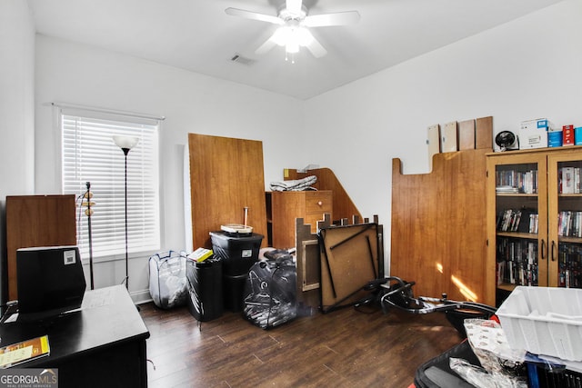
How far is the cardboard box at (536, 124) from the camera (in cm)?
232.8
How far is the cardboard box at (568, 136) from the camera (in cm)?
219.1
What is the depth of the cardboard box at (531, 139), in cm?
234.2
